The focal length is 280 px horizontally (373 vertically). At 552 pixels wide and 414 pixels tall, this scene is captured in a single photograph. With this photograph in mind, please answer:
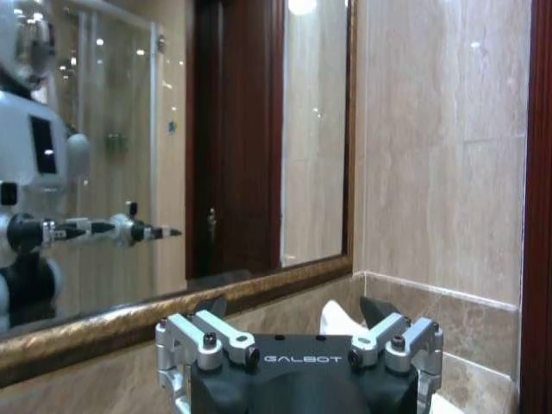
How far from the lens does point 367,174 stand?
2.767 ft

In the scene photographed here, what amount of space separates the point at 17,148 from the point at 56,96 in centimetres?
117.1

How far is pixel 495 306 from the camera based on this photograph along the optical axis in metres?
0.619

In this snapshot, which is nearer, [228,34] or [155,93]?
[228,34]

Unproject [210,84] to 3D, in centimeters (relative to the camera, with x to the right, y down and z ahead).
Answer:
(-39.6, -53.9, 158.9)

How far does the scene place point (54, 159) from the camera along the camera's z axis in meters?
0.844

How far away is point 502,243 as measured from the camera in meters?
0.621

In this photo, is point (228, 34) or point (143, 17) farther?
point (143, 17)

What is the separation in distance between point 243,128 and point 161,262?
33.26 inches

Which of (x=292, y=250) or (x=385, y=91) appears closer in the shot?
(x=385, y=91)

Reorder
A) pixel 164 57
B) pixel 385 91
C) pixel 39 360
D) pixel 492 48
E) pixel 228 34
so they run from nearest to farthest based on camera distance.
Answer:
pixel 39 360 → pixel 492 48 → pixel 385 91 → pixel 228 34 → pixel 164 57

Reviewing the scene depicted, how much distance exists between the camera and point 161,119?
70.42 inches

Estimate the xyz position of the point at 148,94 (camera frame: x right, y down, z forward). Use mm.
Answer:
(-907, -601, 1920)

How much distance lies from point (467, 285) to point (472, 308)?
4.0 cm

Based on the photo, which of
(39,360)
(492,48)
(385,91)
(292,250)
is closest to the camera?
(39,360)

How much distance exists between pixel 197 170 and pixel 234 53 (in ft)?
1.664

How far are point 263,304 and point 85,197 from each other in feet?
6.239

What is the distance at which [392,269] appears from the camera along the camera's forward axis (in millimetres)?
789

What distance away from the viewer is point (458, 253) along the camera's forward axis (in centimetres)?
67.9

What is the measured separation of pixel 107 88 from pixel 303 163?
155.3 cm

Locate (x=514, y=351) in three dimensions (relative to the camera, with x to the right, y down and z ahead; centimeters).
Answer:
(49.5, 22.3, 59.5)

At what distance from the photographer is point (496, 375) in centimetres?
60.6

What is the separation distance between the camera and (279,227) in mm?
1079
